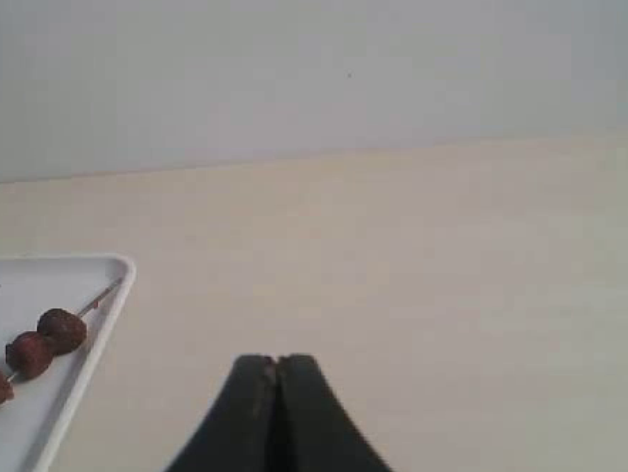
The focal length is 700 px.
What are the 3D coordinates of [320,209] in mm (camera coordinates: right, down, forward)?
(5, -22, 593)

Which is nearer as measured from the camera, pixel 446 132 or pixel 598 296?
pixel 598 296

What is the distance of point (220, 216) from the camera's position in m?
0.59

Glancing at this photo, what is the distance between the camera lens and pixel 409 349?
431mm

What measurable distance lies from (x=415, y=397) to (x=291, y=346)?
8.4 centimetres

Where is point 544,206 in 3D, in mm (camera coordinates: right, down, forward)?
(184, -24, 574)

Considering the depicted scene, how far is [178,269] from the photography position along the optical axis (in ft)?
1.72

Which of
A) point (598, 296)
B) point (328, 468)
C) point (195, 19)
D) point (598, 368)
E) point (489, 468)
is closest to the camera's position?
point (328, 468)

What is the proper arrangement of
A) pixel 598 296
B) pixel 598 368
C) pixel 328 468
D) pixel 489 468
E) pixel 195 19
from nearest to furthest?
pixel 328 468 → pixel 489 468 → pixel 598 368 → pixel 598 296 → pixel 195 19

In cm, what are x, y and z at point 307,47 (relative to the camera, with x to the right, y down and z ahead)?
(-0.6, -16.8, 62.1)

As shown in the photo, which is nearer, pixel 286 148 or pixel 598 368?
pixel 598 368

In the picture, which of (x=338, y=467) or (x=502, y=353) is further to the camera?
(x=502, y=353)

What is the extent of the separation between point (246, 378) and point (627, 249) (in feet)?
1.54

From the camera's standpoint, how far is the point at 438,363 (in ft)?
1.38

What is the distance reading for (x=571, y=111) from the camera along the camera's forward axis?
0.68 meters

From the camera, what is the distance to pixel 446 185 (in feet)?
2.03

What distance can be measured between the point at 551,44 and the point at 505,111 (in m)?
0.07

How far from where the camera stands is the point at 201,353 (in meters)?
0.44

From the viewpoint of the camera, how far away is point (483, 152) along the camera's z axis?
2.208 feet

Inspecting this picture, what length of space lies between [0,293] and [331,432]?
475 mm

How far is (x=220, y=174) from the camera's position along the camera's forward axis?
0.67m

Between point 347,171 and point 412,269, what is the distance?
0.578 ft

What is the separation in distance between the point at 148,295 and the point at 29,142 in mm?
258
